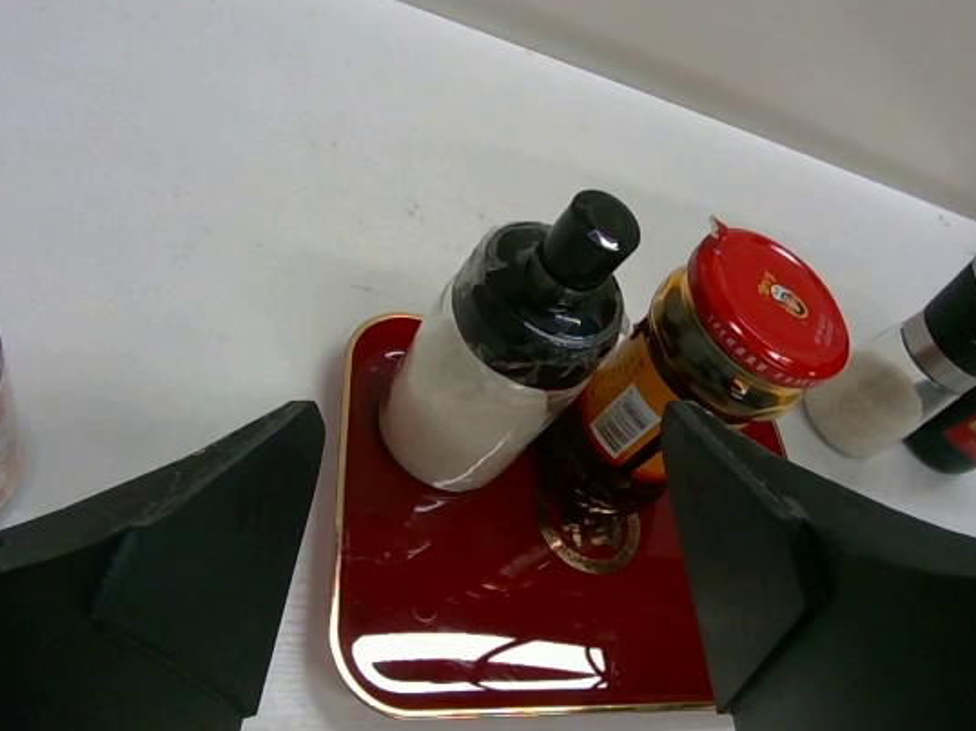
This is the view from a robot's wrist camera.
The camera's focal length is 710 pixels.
Q: How wide is the bottle near <521, 327> where the fingers would close on it? Report lengths in inches. Digits only.
A: 2.3
Q: More than 0.7 inches wide: is that true of the black cap near <594, 236>? Answer yes or no.
A: Yes
Q: Estimate, in the real 3D scene, the distance from the tray near <461, 617> to the bottle near <521, 327>. Report lengths in inches. Digits only.
A: 5.0
